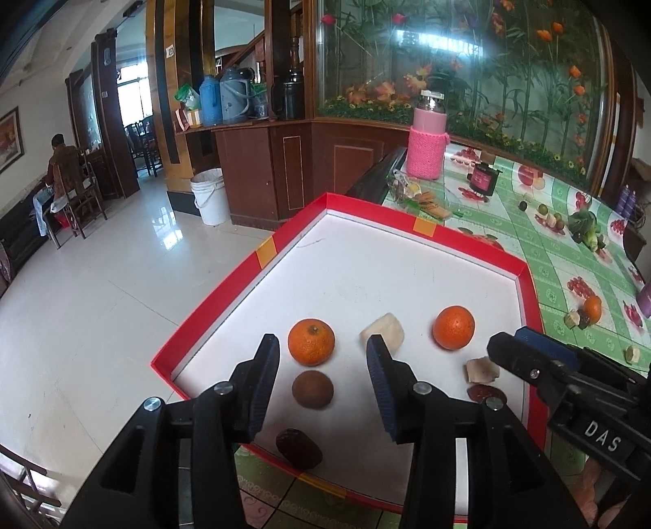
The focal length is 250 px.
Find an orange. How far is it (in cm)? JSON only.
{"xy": [310, 340], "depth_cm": 14.8}
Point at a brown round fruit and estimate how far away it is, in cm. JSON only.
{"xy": [313, 390], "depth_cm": 13.0}
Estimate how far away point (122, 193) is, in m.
2.413
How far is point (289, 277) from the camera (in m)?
0.222
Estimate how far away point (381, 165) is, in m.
0.507
